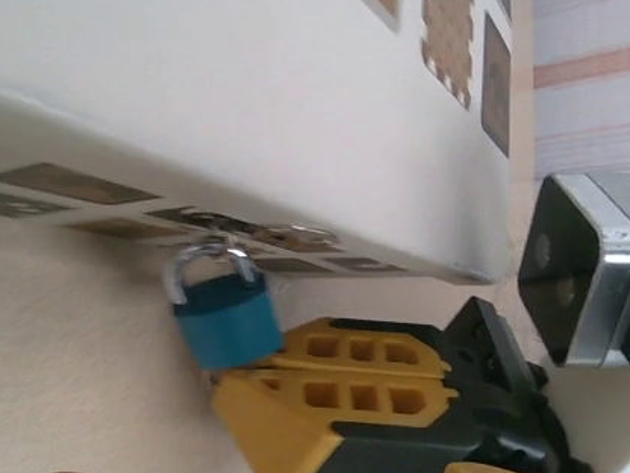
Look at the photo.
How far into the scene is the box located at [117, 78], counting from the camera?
7.3 cm
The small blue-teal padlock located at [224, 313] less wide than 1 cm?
no
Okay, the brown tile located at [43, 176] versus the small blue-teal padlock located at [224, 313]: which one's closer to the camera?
the brown tile
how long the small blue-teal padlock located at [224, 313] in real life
3.5 cm
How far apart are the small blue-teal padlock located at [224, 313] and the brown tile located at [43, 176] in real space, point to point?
6.4 cm
